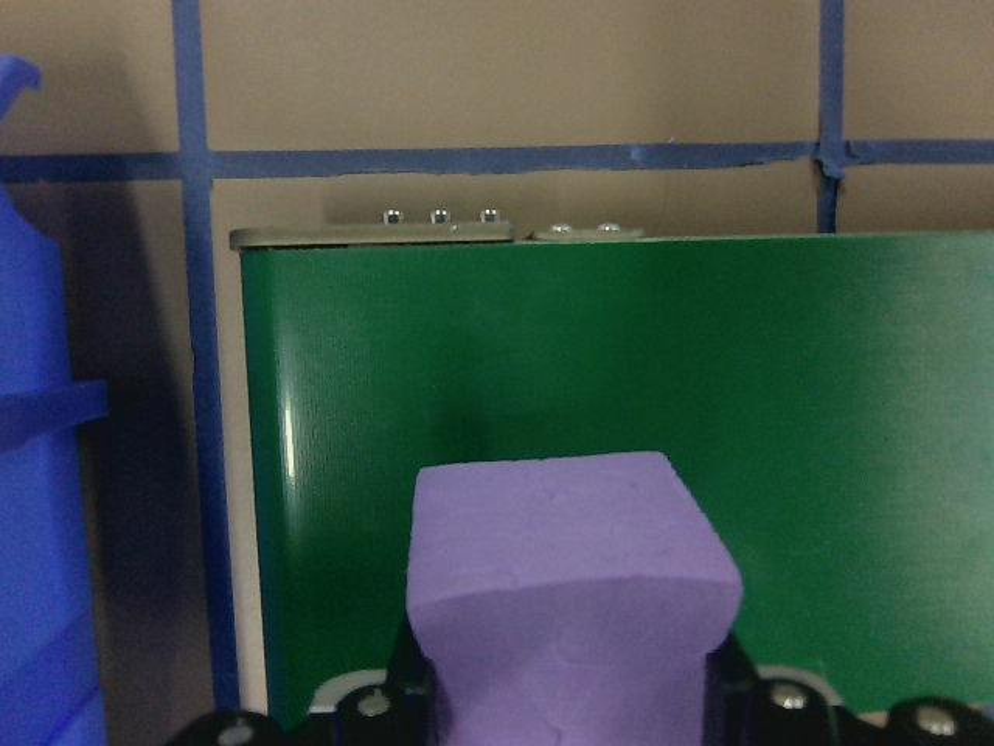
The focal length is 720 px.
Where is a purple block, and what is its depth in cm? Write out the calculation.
Location: (575, 586)
Endpoints: (407, 599), (740, 599)
Span in the image = 740 − 407 = 333 px
Actual span ≈ 6.0 cm
Depth = focal length × actual span ÷ span in the image = 720 × 6.0 ÷ 333 = 13.0 cm
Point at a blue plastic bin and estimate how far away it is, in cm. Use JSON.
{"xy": [50, 683], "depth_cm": 22.9}
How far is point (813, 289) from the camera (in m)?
0.215
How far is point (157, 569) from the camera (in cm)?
27.3
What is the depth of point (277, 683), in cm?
21.3
